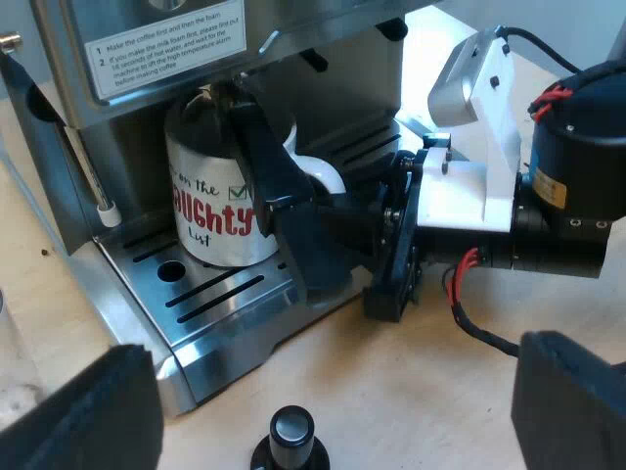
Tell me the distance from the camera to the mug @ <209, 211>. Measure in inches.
14.4 inches
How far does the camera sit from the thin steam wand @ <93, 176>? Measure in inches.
14.5 inches
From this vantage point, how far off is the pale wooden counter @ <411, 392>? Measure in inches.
16.5 inches
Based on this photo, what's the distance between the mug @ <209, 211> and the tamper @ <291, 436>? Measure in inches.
5.6 inches
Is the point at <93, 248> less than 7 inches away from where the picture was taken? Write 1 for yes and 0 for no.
0
